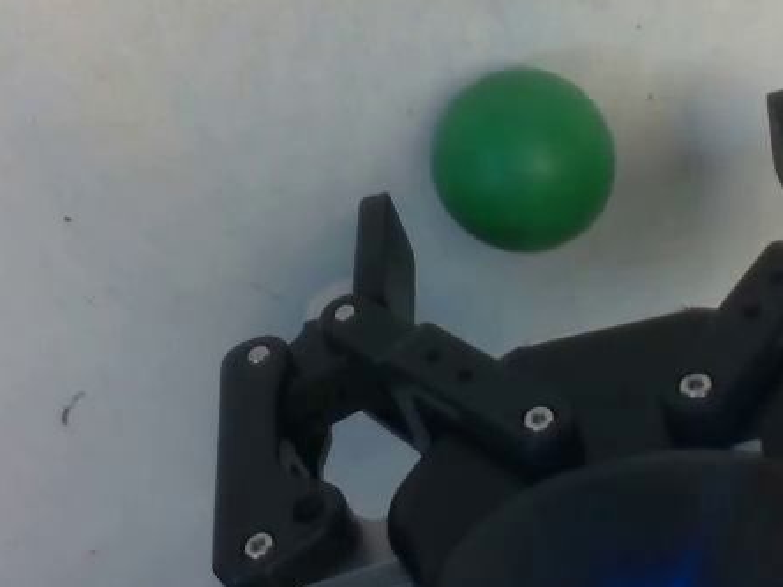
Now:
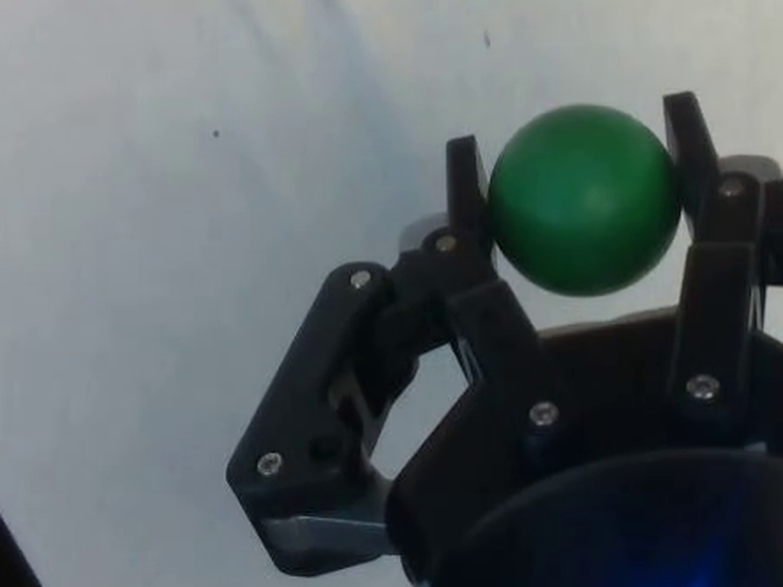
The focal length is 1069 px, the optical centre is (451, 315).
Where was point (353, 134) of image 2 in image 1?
out of view
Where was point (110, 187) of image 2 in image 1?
out of view
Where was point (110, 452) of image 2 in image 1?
out of view
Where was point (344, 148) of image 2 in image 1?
out of view
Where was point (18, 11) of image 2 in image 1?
out of view
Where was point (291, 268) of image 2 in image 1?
out of view
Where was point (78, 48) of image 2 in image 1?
out of view
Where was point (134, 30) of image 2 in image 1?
out of view
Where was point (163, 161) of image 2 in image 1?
out of view
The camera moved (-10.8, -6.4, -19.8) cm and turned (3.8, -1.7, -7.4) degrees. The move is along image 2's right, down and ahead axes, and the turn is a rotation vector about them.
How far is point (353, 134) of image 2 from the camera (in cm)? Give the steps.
Same point in image 1: out of view, so can't triangulate
Estimated depth ~ 41.2 cm
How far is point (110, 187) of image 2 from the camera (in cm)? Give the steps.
Same point in image 1: out of view, so can't triangulate
Estimated depth ~ 43.4 cm
